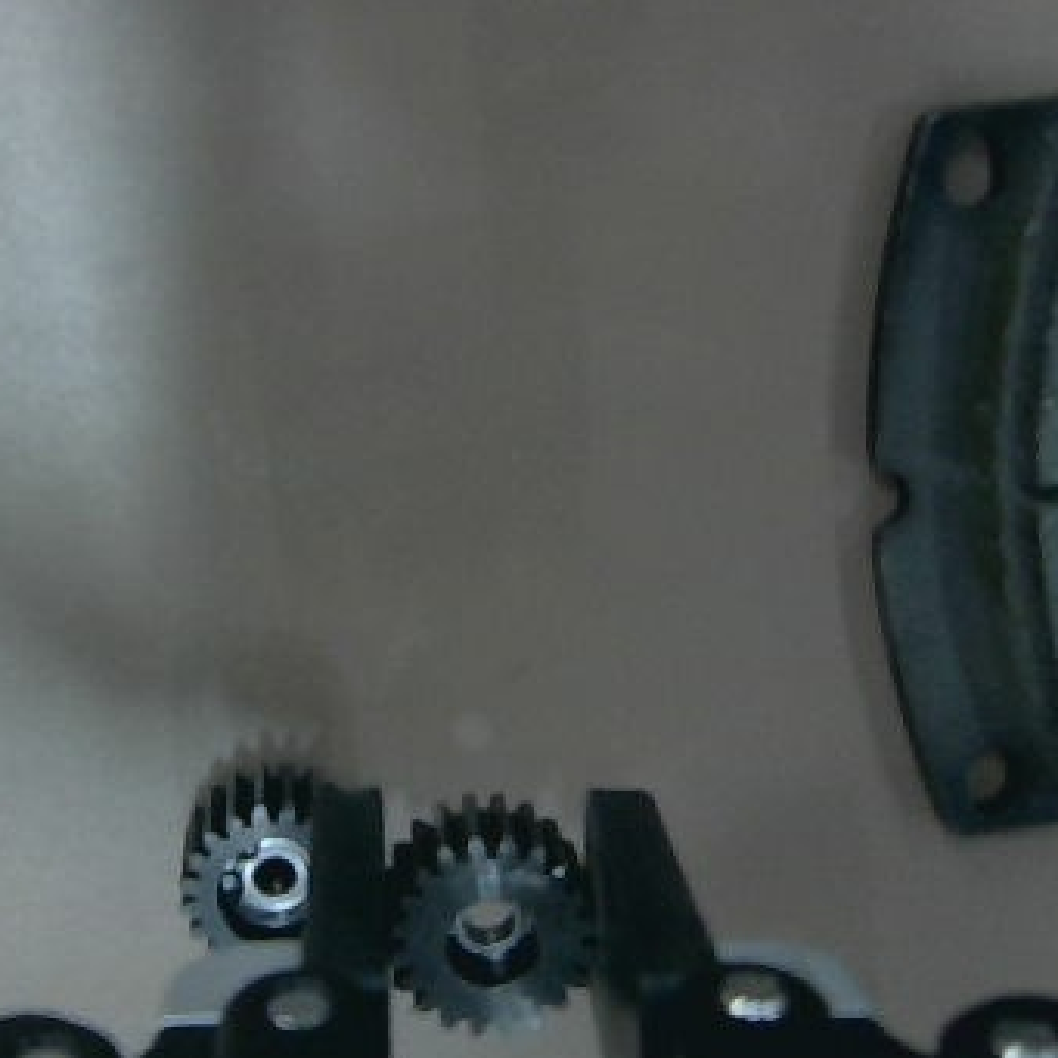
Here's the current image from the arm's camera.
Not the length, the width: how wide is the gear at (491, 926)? Roughly 0.017 m.
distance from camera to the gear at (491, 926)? Approximately 0.139 m.
